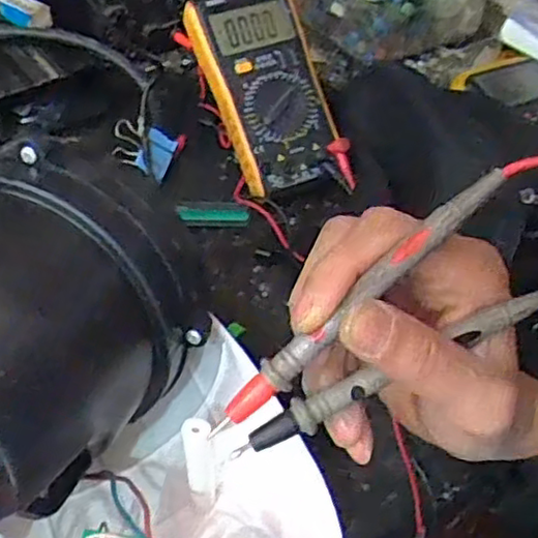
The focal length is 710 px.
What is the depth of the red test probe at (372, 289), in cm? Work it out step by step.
Opposite edges: (213, 434), (493, 170)
Actual size ≈ 13.6 cm
Size in pixels = √((493 − 213)² + (434 − 170)²) = 385 px
Depth = focal length × actual size ÷ size in pixels = 710 × 13.6 ÷ 385 = 25.1 cm
